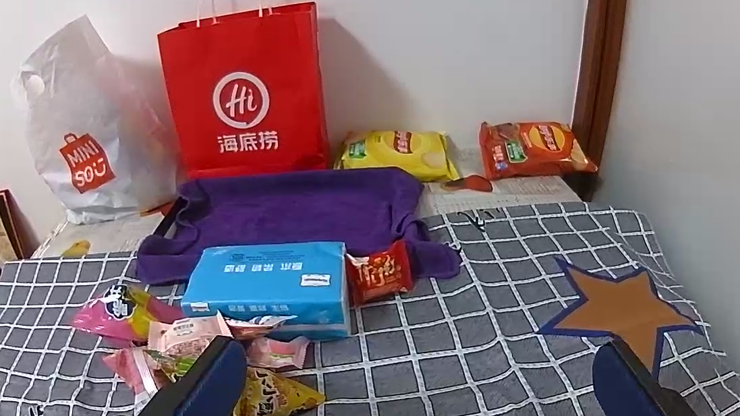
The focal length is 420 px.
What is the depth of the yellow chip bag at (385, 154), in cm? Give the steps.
Real span ~ 16.6 cm
Opposite edges: (342, 152), (448, 158)
Span in the image = sqrt((448 - 342)**2 + (158 - 152)**2) = 106 px
Depth = focal length * real span / span in the image = 420 * 16.6 / 106 = 65.8 cm
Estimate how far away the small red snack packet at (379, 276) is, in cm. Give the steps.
Real span ~ 4.5 cm
Opposite edges: (373, 254), (385, 296)
Span in the image = sqrt((385 - 373)**2 + (296 - 254)**2) = 44 px
Depth = focal length * real span / span in the image = 420 * 4.5 / 44 = 43.0 cm
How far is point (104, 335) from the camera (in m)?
0.299
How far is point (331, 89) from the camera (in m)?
0.652
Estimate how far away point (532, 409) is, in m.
0.297
